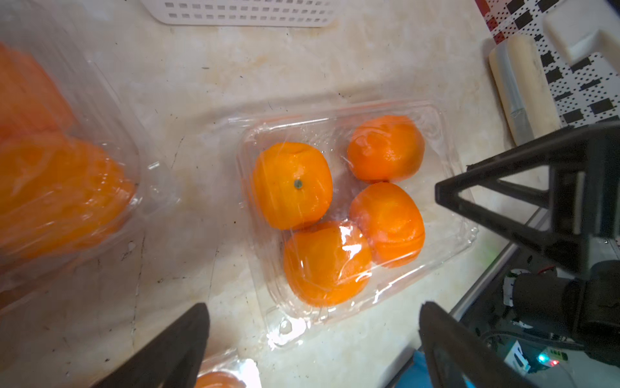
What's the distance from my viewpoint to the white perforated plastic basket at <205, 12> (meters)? Approx. 0.225 meters.
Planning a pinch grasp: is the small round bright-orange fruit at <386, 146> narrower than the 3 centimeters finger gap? No.
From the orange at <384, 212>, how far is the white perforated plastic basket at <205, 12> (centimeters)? Approx. 26.0 centimeters.
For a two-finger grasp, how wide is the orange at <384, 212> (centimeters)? Approx. 5.5 centimeters.
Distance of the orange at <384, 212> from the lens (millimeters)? Approx. 189 millimeters.
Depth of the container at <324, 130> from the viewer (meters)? Approx. 0.254 meters.
